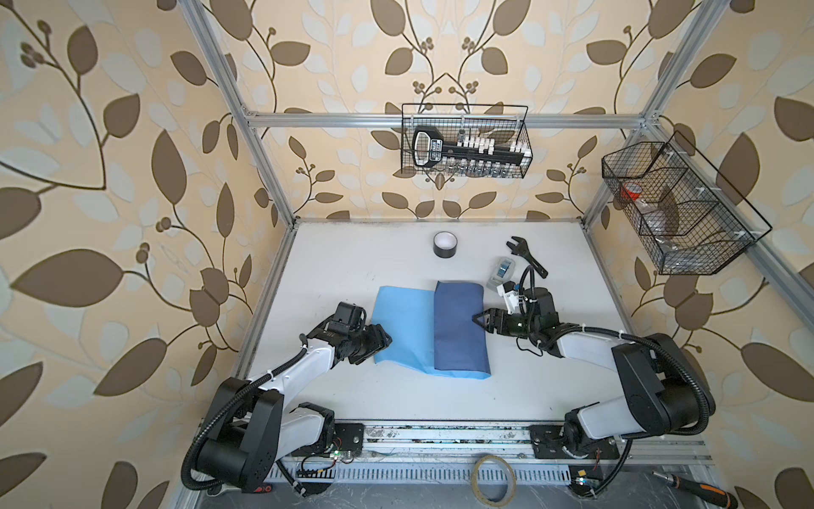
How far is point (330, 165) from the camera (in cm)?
107.6
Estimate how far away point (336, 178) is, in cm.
111.5
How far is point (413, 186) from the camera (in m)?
1.14
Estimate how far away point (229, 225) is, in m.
0.90
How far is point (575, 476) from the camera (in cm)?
72.0
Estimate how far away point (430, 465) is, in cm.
72.5
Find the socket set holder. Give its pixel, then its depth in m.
(466, 156), 0.872 m
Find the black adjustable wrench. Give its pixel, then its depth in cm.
(519, 246), 113.1 cm
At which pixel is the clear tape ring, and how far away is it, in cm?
(511, 475), 67.9 cm
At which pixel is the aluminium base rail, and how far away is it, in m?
(385, 443), 0.764 m
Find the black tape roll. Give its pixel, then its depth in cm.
(444, 243), 114.6 cm
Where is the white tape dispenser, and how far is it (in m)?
(503, 269), 1.021 m
